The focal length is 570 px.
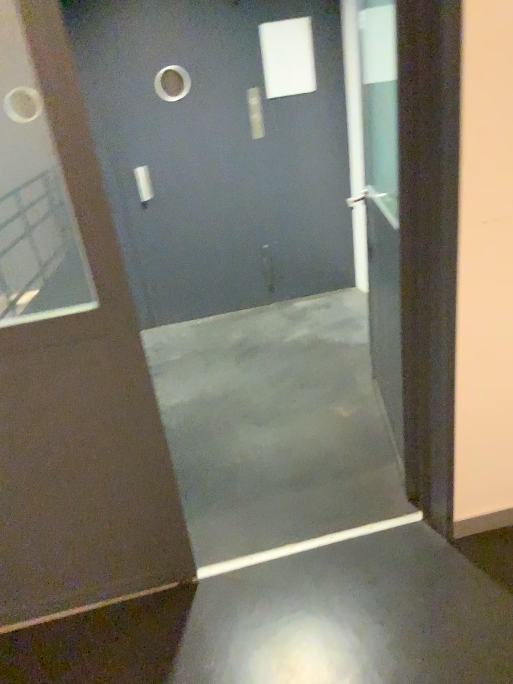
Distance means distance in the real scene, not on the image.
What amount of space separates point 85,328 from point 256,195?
2.54m

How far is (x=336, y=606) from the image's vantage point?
1.77 meters

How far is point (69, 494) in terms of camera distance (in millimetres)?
1751

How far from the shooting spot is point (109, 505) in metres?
1.80

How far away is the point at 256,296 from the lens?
416 cm

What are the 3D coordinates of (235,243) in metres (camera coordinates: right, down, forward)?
(-0.14, -0.64, 3.97)

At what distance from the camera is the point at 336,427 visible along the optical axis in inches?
104

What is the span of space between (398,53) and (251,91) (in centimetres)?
220

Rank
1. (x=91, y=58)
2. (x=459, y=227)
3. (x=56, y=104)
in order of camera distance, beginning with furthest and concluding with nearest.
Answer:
(x=91, y=58) > (x=459, y=227) > (x=56, y=104)

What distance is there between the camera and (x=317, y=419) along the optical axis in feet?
8.92

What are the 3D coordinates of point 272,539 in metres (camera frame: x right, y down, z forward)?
(0.06, 0.75, 2.06)

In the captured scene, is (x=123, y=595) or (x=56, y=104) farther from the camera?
(x=123, y=595)

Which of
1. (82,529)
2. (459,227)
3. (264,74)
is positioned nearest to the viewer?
(459,227)

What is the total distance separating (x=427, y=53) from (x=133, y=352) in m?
1.12

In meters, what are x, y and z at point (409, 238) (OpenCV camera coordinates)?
(0.48, -0.31, 1.78)

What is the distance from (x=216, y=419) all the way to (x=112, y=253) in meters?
1.51

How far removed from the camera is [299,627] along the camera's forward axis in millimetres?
1721

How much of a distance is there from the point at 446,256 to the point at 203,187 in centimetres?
250

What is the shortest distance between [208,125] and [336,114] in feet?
2.83

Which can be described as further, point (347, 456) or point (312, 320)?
point (312, 320)

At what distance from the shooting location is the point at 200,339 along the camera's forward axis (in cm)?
373

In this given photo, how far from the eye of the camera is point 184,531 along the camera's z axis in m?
1.97

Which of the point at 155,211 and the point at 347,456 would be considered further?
the point at 155,211
